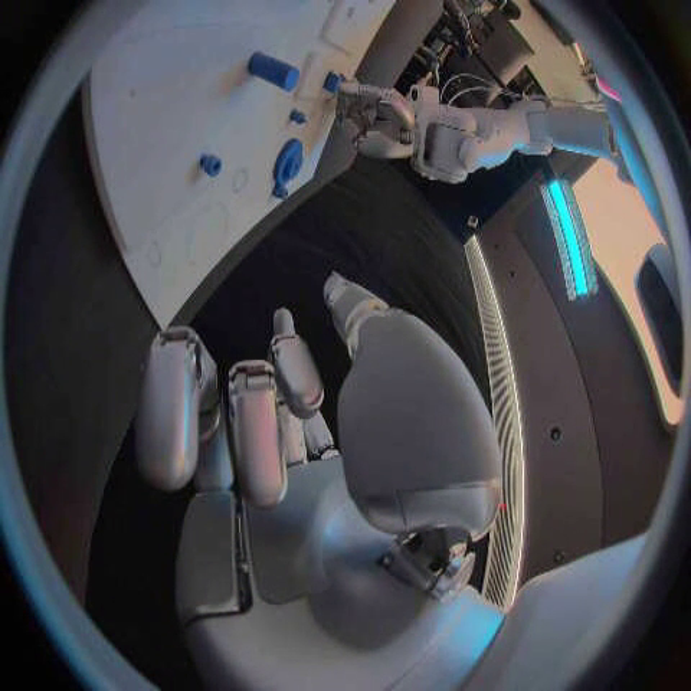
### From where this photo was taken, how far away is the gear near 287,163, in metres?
Roughly 0.23 m.

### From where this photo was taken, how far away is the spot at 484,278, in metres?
Roughly 2.02 m.

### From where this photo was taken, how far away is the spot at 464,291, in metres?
Roughly 1.75 m.

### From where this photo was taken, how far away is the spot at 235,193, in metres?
Roughly 0.18 m.

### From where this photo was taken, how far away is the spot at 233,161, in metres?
Roughly 0.14 m.

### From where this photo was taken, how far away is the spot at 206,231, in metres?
Roughly 0.17 m.

